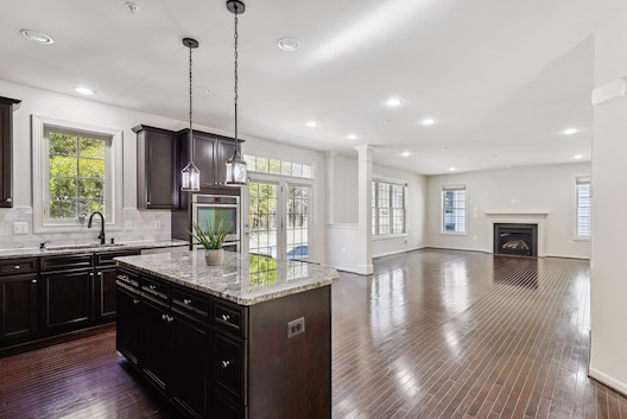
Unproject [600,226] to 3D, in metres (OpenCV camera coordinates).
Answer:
(2.24, 0.13, 2.39)

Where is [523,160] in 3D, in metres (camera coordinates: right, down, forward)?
(5.67, -1.31, 8.35)

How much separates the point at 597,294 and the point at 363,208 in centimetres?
447

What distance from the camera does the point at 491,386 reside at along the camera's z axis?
93.3 inches

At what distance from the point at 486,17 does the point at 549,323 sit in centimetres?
345

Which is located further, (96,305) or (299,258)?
(299,258)

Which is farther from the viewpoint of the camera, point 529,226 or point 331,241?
point 529,226

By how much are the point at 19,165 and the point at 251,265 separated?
10.6 ft

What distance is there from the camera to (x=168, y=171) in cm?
454

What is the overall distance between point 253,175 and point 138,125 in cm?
207

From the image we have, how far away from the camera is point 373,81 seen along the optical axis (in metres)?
3.38

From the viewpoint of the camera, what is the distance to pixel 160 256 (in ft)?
9.53

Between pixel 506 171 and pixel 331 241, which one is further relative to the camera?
pixel 506 171

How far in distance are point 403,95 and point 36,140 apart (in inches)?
171

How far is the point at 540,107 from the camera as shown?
4.18 metres

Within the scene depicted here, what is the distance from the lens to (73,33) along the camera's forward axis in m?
2.60

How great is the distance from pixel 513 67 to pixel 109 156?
4.94 meters

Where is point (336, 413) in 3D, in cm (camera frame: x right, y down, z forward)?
(16, 136, 208)

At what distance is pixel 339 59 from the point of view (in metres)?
2.92

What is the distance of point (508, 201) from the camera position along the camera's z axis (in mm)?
9724

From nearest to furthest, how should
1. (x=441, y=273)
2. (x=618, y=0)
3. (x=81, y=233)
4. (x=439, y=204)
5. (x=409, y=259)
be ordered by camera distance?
1. (x=618, y=0)
2. (x=81, y=233)
3. (x=441, y=273)
4. (x=409, y=259)
5. (x=439, y=204)

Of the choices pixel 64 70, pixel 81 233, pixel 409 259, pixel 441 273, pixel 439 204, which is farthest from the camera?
pixel 439 204

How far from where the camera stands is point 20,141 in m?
3.66
